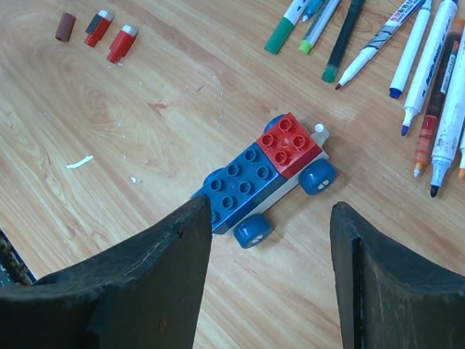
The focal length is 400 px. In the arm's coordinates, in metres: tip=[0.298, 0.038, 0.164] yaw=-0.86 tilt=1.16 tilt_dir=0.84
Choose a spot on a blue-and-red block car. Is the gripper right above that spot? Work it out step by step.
Blue-and-red block car: pixel (282, 162)
Spot straight below the gripper: (339, 237)
Error right in the picture ≈ -0.027 m
Error up in the picture ≈ 0.046 m
Picture right, in the arm's axes = (cos(yaw), sin(yaw)) = (cos(-0.86), sin(-0.86)) = (0.652, -0.758)
Picture up, in the arm's axes = (-sin(yaw), cos(yaw)) = (0.758, 0.652)
Move = error right · picture right + error up · picture up = -0.027 · (0.652, -0.758) + 0.046 · (0.758, 0.652) = (0.017, 0.050) m
New position = tip + move = (0.298, 0.038) + (0.017, 0.050) = (0.315, 0.088) m
Distance to move = √(0.017² + 0.050²) = 0.053 m
Lined up (within 0.02 m)? 0.053 ≥ 0.02, so no
